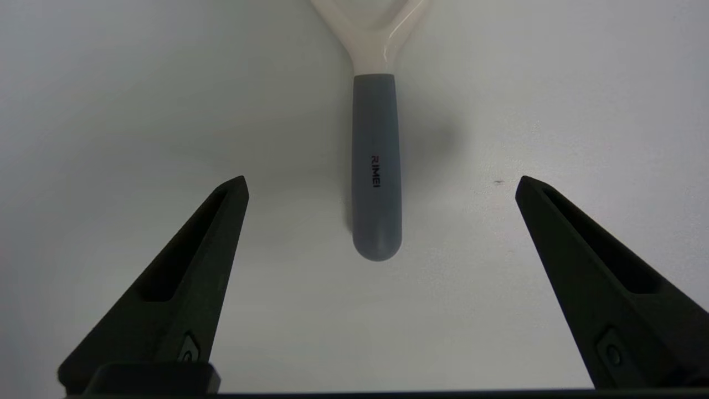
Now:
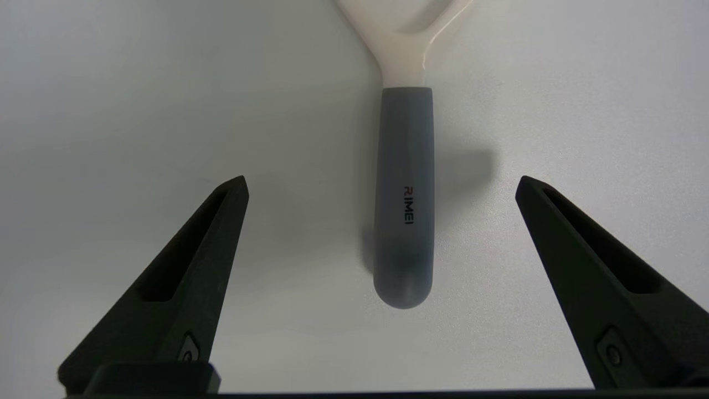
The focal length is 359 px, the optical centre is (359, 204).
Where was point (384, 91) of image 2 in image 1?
[355, 78]
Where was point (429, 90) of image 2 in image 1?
[391, 76]
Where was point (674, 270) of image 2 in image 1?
[623, 228]
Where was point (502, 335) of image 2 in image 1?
[473, 290]
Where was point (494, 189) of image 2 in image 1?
[456, 159]
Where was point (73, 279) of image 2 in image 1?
[111, 245]
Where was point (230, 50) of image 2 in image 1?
[230, 50]
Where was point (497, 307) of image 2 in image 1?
[466, 265]
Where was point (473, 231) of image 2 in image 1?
[440, 197]
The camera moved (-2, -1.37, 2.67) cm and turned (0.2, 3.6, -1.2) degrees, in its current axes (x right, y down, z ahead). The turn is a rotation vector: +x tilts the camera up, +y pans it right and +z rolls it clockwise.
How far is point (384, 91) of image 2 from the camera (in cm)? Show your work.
Same point in image 1: (355, 78)
Lens distortion: small
With the camera's turn undone = (355, 78) rotated by (-0.2, -3.6, 1.2) degrees = (335, 79)
Disparity in x = 335 − 384 = -49 px
Pixels from centre = 335 − 359 = -24 px
Depth = (focal length × move right − pixels from centre × move ahead) ÷ disparity = (359 × (-2) − (-24) × 2.67) ÷ (-49) = (-718 − (-64.08)) ÷ (-49) = -653.92 ÷ (-49) = 13.3 cm
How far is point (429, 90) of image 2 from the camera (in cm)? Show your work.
Same point in image 1: (391, 76)
Lens distortion: small
With the camera's turn undone = (391, 76) rotated by (-0.2, -3.6, 1.2) degrees = (371, 78)
Disparity in x = 371 − 429 = -58 px
Pixels from centre = 371 − 359 = 12 px
Depth = (focal length × move right − pixels from centre × move ahead) ÷ disparity = (359 × (-2) − 12 × 2.67) ÷ (-58) = (-718 − 32.04) ÷ (-58) = -750.04 ÷ (-58) = 12.9 cm
